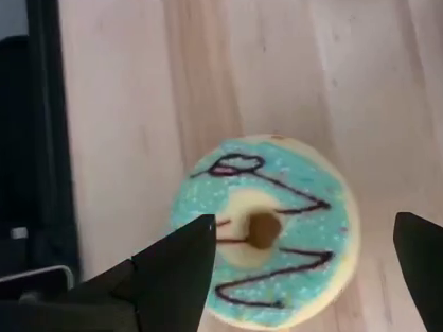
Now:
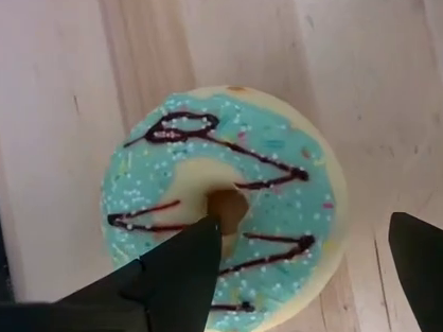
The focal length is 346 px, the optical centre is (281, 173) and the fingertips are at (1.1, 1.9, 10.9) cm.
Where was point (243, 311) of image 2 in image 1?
[276, 308]
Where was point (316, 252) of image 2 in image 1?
[333, 265]
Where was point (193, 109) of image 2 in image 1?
[246, 152]
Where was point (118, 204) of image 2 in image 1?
[184, 221]
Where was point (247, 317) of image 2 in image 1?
[279, 313]
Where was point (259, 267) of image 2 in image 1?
[289, 274]
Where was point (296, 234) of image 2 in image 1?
[319, 250]
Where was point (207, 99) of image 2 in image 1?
[256, 145]
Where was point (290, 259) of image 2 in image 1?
[314, 269]
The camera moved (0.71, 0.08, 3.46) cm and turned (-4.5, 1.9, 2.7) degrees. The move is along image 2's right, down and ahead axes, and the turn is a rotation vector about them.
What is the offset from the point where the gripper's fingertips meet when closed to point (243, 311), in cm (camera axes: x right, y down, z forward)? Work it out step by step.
Match in image 1: (276, 308)
Lens distortion: small
Without the rotation = (276, 308) rotated by (4.5, -1.9, -2.7) degrees = (270, 278)
Shift in y = 278 - 311 = -33 px
Pixels from centre = 278 - 173 = 105 px
Depth = (focal length * move down - pixels from centre * move ahead) / shift = (346 * 0.08 - 105 * 3.46) / (-33) = (27.68 - 363.3) / (-33) = -335.62 / (-33) = 10.2 cm
Right of the camera = (x - centre x) * depth / focal length = (243 - 281) * 10.2 / 346 = -1.1 cm
Down from the camera = (y - centre y) * depth / focal length = (311 - 173) * 10.2 / 346 = 4.1 cm
Offset = (right, down, depth) - fingertips = (-1.1, 4.1, 10.2) - (1.1, 1.9, 10.9) = (-2.2, 2.2, -0.7) cm
Between the fingers? no
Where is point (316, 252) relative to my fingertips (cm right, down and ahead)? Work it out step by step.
Match in image 1: (333, 265)
Lens distortion: small
Without the rotation = (333, 265) rotated by (4.5, -1.9, -2.7) degrees = (324, 234)
Shift in y = 234 - 252 = -18 px
Pixels from centre = 234 - 173 = 61 px
Depth = (focal length * move down - pixels from centre * move ahead) / shift = (346 * 0.08 - 61 * 3.46) / (-18) = (27.68 - 211.06) / (-18) = -183.38 / (-18) = 10.2 cm
Right of the camera = (x - centre x) * depth / focal length = (316 - 281) * 10.2 / 346 = 1.0 cm
Down from the camera = (y - centre y) * depth / focal length = (252 - 173) * 10.2 / 346 = 2.3 cm
Offset = (right, down, depth) - fingertips = (1.0, 2.3, 10.2) - (1.1, 1.9, 10.9) = (-0.1, 0.4, -0.7) cm
Between the fingers? yes
